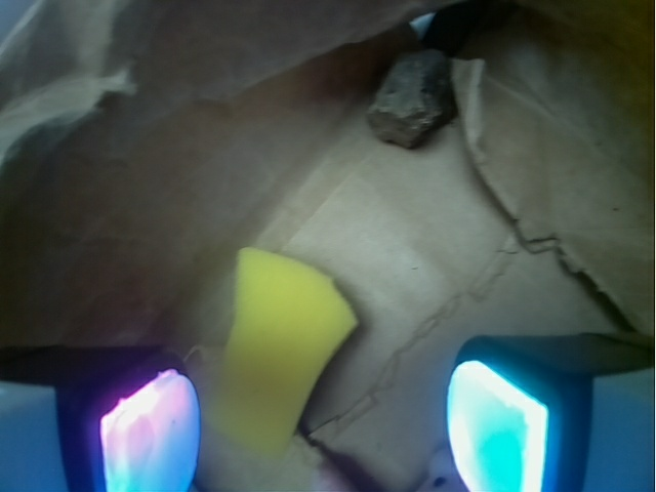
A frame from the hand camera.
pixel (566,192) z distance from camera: 121 mm
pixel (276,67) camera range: 103 mm
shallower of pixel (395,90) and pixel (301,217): pixel (395,90)
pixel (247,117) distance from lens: 122 mm
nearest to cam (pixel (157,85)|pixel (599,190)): pixel (157,85)
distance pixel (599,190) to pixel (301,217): 115 mm
